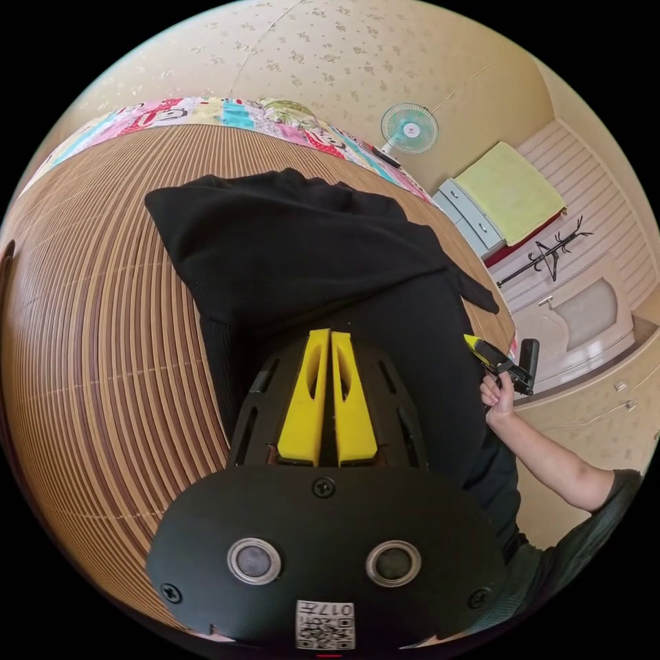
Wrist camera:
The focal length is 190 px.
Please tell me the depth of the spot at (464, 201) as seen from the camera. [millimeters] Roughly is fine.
1705 mm

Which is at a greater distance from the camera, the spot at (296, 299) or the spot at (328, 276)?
The spot at (328, 276)

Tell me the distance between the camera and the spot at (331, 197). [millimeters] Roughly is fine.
319 mm

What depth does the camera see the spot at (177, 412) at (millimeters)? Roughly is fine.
114 mm

